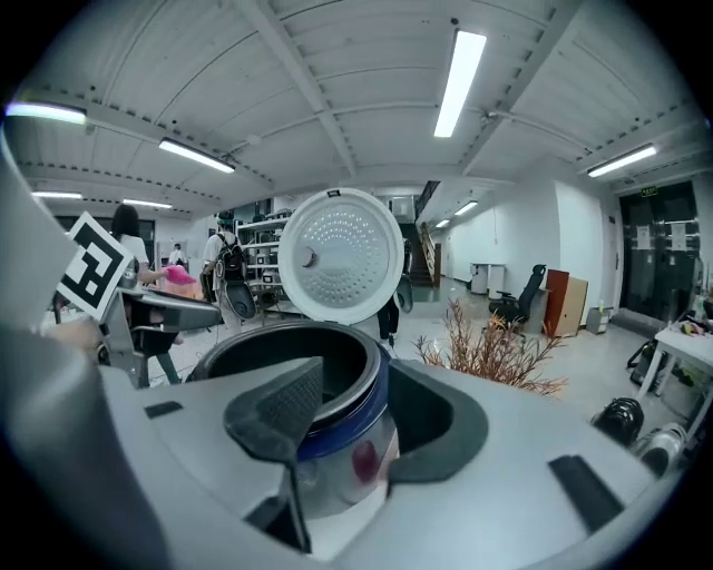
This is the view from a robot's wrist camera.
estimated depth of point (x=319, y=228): 337 mm.
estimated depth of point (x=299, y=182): 3110 mm.
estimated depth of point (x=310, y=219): 339 mm.
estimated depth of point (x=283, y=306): 3105 mm.
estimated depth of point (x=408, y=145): 2141 mm.
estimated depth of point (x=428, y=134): 1816 mm.
